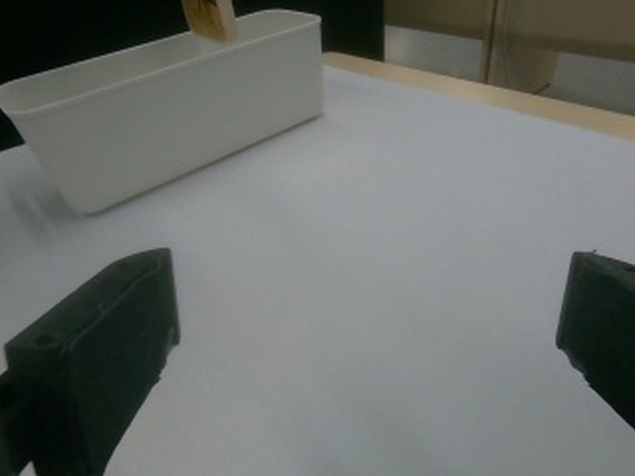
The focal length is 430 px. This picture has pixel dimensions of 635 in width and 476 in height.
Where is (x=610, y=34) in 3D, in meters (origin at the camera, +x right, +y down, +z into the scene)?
(0.981, -0.682, 1.411)

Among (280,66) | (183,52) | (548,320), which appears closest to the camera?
(548,320)

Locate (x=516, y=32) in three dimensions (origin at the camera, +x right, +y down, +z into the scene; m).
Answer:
(0.775, -0.798, 1.647)

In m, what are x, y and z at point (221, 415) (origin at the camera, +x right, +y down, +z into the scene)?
(-0.047, 0.086, 0.210)

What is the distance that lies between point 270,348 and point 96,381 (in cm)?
17.9

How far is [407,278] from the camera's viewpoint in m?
0.264

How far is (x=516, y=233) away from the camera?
28.3 cm

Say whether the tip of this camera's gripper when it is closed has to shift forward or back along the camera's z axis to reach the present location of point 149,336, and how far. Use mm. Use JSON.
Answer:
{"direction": "back", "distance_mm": 35}

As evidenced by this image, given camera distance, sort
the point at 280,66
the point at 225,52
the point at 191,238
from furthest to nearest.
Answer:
the point at 280,66, the point at 225,52, the point at 191,238

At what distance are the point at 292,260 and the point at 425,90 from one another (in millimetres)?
303

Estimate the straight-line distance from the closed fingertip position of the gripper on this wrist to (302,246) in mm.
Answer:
189

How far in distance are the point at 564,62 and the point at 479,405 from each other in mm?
2564

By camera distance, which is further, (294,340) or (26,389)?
(294,340)

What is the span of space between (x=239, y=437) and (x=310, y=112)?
0.335 meters

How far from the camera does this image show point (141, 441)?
0.671 ft

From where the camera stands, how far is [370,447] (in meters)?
0.189

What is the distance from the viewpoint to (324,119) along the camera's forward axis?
0.456 metres

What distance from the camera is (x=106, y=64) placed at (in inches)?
16.65

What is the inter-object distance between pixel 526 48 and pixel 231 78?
5.524ft

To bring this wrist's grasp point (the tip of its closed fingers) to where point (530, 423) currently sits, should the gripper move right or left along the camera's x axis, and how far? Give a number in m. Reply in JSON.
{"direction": "right", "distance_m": 0.083}

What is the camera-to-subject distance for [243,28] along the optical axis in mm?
464

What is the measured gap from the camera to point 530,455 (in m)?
0.177

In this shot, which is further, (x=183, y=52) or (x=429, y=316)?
(x=183, y=52)

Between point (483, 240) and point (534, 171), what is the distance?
100 millimetres

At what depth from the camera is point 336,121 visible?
45.0cm

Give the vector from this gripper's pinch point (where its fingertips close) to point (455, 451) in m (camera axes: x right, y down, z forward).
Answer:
(0.048, 0.085, 0.070)

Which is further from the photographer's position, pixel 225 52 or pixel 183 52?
pixel 183 52
